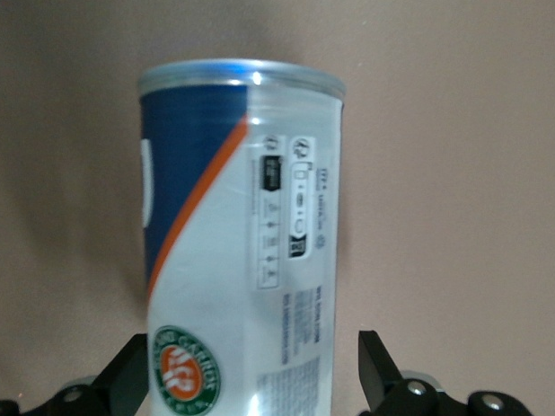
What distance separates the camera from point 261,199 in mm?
102

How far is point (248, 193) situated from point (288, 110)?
0.027 metres

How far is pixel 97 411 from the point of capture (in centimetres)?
9.2

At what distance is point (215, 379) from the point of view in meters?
0.104

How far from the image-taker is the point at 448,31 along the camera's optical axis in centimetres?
17.6

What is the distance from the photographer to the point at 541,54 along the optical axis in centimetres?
18.4

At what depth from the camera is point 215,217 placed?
0.329 ft

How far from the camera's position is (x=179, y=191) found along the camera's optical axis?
0.101 m

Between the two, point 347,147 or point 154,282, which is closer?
point 154,282

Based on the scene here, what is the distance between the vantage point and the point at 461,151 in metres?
0.185

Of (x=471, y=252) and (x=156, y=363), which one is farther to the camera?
(x=471, y=252)

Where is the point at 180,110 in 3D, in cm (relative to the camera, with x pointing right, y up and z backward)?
(-2.8, 2.7, -9.9)

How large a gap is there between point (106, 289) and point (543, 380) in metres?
0.258

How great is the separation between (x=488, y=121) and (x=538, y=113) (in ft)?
0.098

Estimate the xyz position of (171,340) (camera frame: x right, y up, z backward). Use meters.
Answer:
(-0.032, -0.041, -0.106)

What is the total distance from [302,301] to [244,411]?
37mm

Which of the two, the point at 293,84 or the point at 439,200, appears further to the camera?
the point at 439,200

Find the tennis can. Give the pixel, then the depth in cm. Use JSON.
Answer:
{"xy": [241, 228], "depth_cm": 10.1}
